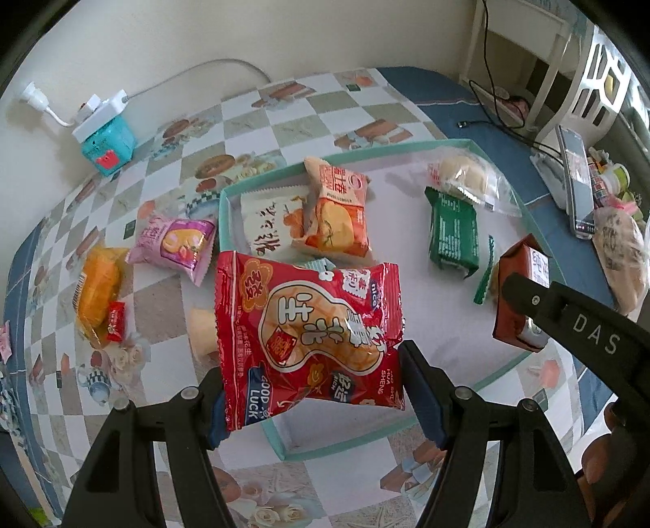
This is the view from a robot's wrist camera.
At which pixel can you see an orange packet, and how far away, in centimetres? Don't guess: give "can't see it" if it isn't shown.
Answer: (336, 211), 18.3 cm
Which sits closer to the camera, the point at (510, 129) or the pink packet at pixel (175, 243), in this frame? Tell me briefly. Don't guess: give "can't see it" if it isn't shown.
Answer: Closer: the pink packet at pixel (175, 243)
For this image, determine the depth of the small red candy at pixel (114, 320). Tell me briefly. Don't guess: give "can't see it" if it isn't shown.
Answer: Its depth is about 18.6 cm.
Less than 64 cm between the lens and the point at (301, 66)?
Answer: yes
Distance from camera to the white packet at pixel (267, 231): does it exceed 41 cm? Don't guess: give "can't see it" if it isn't shown.
Answer: no
